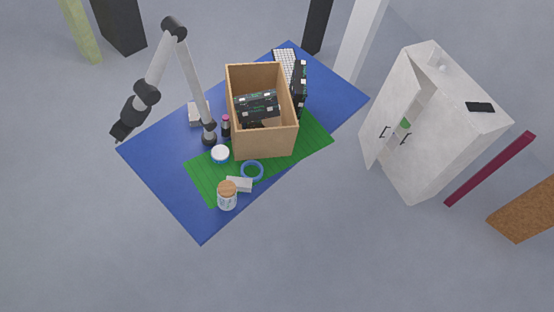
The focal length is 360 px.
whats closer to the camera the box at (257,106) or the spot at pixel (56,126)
the box at (257,106)
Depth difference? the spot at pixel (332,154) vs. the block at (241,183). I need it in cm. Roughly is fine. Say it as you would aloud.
one hundred eighteen centimetres
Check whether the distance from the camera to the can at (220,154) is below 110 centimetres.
no
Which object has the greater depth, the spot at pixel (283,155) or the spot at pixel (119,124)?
the spot at pixel (283,155)
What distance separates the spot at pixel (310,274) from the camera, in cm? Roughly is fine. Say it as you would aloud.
two hundred eighteen centimetres
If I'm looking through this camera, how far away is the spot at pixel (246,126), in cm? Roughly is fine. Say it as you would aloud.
one hundred sixty-one centimetres
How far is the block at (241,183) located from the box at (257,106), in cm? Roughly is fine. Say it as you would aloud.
thirty-two centimetres
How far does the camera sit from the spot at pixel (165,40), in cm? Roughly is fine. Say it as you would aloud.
ninety-nine centimetres
